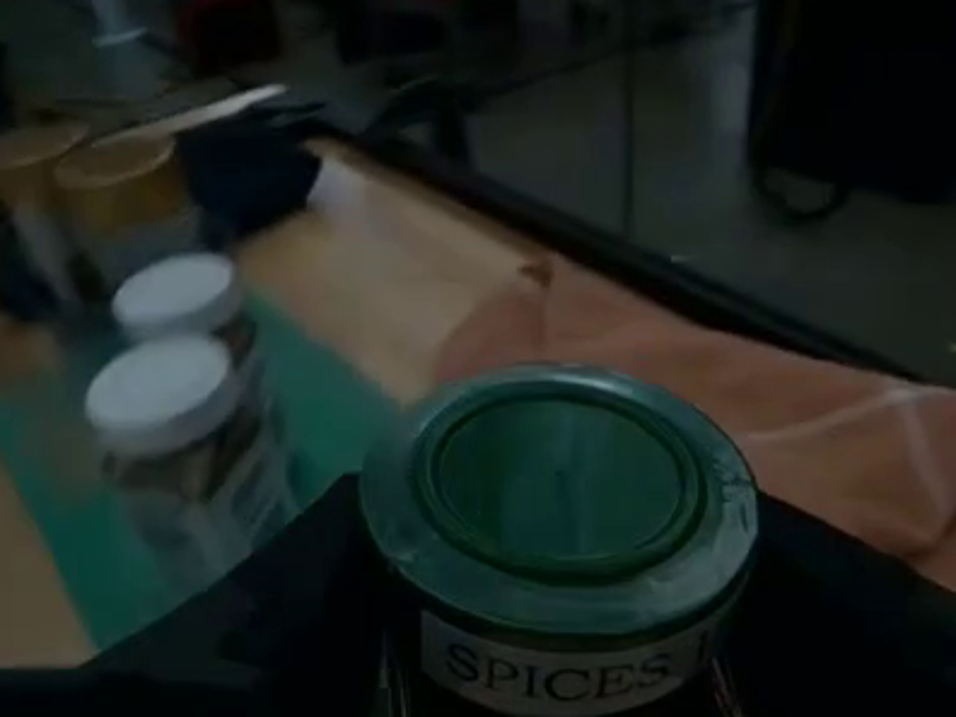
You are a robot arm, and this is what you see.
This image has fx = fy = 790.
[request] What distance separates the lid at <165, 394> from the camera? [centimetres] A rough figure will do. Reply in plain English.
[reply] 24 cm or so.
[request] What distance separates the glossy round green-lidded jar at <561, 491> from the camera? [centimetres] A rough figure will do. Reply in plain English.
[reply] 9 cm or so.
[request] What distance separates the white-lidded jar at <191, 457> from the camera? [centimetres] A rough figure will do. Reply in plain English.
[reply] 25 cm or so.
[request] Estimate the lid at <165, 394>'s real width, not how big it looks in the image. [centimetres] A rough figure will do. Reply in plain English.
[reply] About 4 cm, judging by the image.
